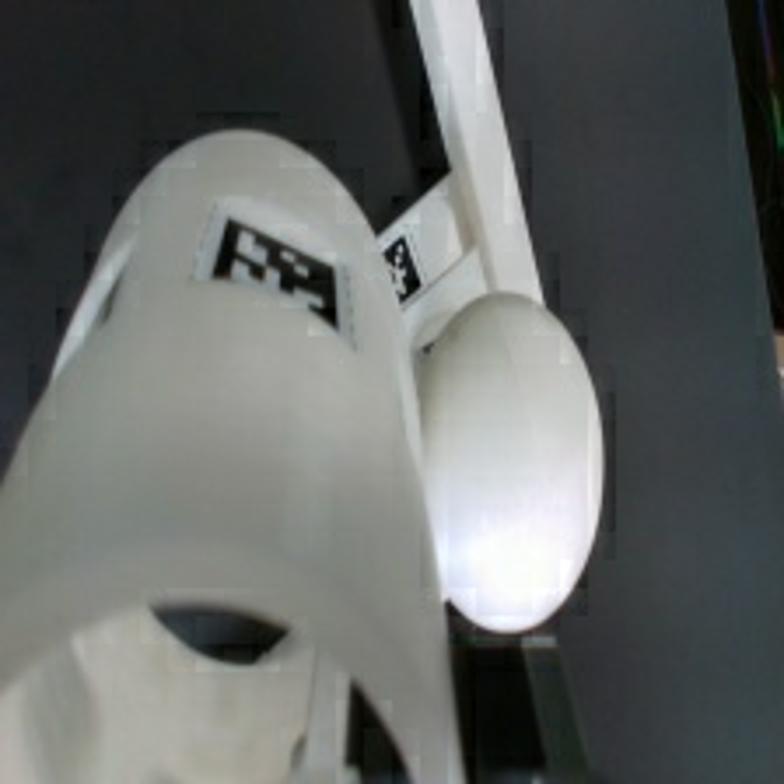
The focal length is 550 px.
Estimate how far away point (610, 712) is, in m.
0.342
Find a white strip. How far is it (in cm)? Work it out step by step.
Pixel: (453, 40)
Edges: (450, 156), (505, 143)
Span in pixels = √((505 - 450)² + (156 - 143)²) = 57 px
Real span ≈ 2.7 cm
Depth = focal length × real span / span in pixels = 550 × 2.7 / 57 = 26.1 cm
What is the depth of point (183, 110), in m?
0.263
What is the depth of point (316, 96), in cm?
27.4
